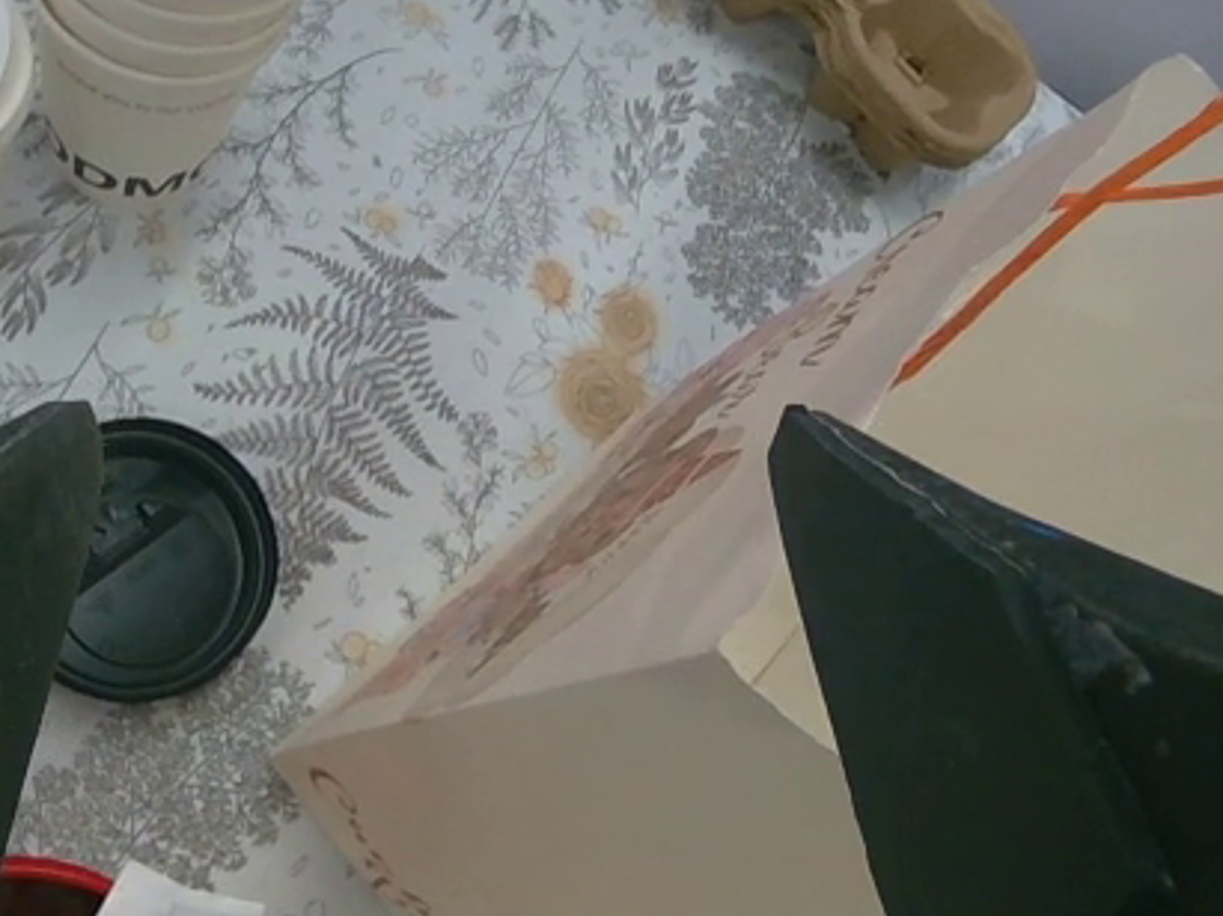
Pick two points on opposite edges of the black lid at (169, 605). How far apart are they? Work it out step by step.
Actual size ~ 8.8 cm
Edges: (152, 698), (202, 435)
Apparent size = sqrt((202 - 152)**2 + (698 - 435)**2) = 268 px
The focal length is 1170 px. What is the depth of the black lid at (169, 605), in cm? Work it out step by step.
Distance from the camera = focal length * actual size / apparent size = 1170 * 8.8 / 268 = 38.4 cm
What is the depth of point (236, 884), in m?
0.377
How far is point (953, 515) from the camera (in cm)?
10.4
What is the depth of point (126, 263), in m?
0.454
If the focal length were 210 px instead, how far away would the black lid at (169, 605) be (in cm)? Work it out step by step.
Distance from the camera = focal length * actual size / apparent size = 210 * 8.8 / 268 = 6.9 cm
